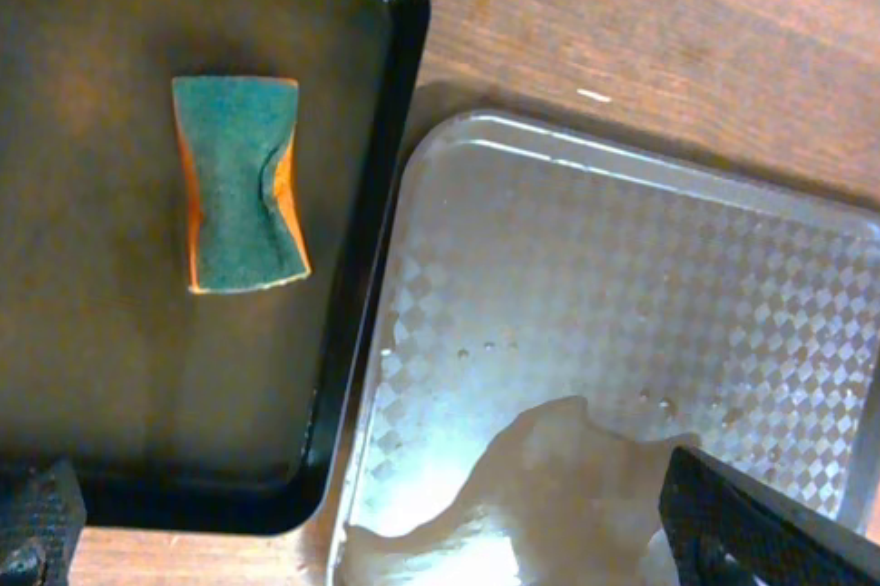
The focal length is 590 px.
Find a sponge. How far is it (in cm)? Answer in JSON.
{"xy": [234, 109], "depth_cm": 25.4}
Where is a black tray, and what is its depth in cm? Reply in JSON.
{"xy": [178, 389], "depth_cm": 29.2}
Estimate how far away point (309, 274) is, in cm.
30.4
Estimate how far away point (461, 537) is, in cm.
35.4
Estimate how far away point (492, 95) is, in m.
0.323
